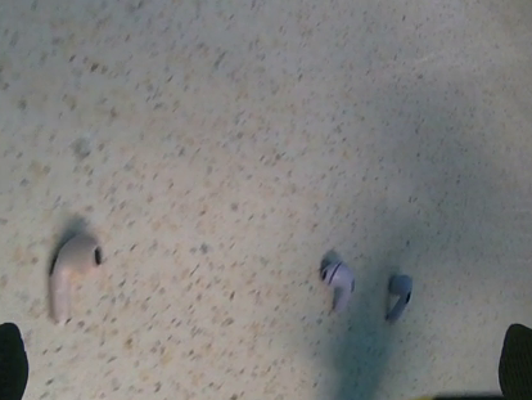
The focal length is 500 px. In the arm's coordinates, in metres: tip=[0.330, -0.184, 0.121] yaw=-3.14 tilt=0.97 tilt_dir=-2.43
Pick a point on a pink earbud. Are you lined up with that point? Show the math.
Pink earbud: at (70, 272)
Where the gripper would land, going straight down: (19, 289)
Error right in the picture ≈ 0.016 m
Error up in the picture ≈ 0.005 m
Picture right, in the arm's axes = (cos(yaw), sin(yaw)) = (cos(-3.14), sin(-3.14)) = (-1.000, -0.002)
Picture up, in the arm's axes = (-sin(yaw), cos(yaw)) = (0.002, -1.000)
Move = error right × picture right + error up × picture up = 0.016 × (-1.000, -0.002) + 0.005 × (0.002, -1.000) = (-0.016, -0.005) m
Target = tip + move = (0.330, -0.184) + (-0.016, -0.005) = (0.314, -0.189) m
Length of the move = √((-0.016)² + (-0.005)²) = 0.017 m
Lined up (within 0.02 m)? 0.017 < 0.02, so yes
